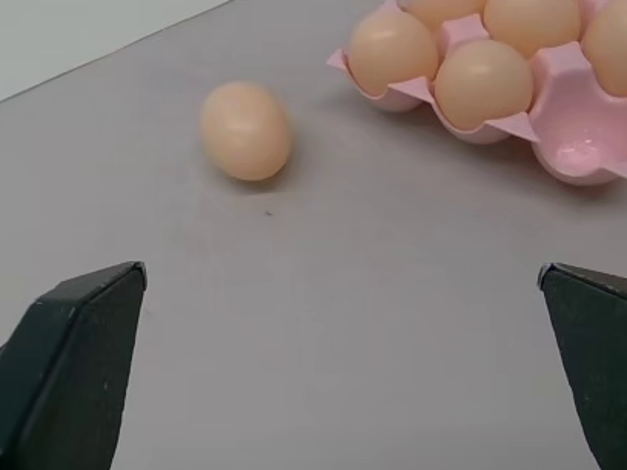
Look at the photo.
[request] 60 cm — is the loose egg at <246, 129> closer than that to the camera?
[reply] Yes
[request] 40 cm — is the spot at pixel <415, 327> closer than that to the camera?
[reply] Yes
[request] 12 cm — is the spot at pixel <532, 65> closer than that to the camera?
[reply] No
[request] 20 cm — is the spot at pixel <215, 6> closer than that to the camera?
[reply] No
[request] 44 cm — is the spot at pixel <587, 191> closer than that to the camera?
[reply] Yes
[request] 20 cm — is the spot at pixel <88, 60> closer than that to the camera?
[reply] No
